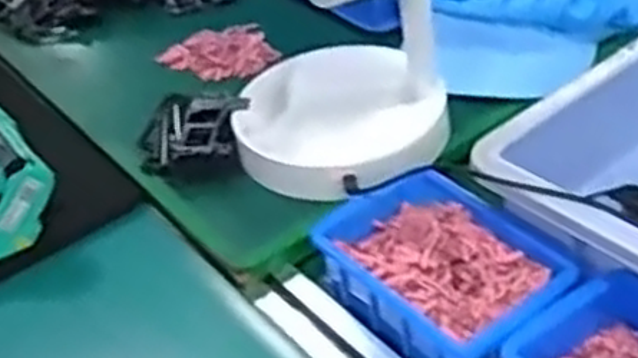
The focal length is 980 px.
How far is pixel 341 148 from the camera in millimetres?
693

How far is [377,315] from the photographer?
1.970 ft

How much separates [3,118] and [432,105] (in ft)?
1.02

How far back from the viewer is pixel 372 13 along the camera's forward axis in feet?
2.73

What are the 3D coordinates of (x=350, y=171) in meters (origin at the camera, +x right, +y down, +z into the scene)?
(0.022, -0.006, 0.674)

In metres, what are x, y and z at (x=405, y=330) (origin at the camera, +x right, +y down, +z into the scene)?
(0.050, 0.087, 0.571)

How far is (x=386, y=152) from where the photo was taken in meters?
0.69

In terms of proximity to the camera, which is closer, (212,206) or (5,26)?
(212,206)

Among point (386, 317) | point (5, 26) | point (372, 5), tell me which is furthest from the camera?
point (5, 26)

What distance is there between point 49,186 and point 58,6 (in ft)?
0.96

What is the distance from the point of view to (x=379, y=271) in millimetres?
605

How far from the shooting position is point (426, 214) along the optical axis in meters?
0.62

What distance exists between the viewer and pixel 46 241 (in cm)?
70.9

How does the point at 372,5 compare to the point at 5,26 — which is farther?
the point at 5,26

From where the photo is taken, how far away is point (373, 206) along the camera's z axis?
2.062 ft

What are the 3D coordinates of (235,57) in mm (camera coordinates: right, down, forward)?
(-69, -102, 823)

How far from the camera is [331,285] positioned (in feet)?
2.05

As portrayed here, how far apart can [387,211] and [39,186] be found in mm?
239

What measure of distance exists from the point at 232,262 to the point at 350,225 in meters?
0.08

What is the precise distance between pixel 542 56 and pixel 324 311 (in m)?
0.29

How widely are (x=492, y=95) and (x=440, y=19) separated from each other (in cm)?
7.2

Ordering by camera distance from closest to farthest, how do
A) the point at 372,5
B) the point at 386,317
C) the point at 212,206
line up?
the point at 386,317, the point at 212,206, the point at 372,5
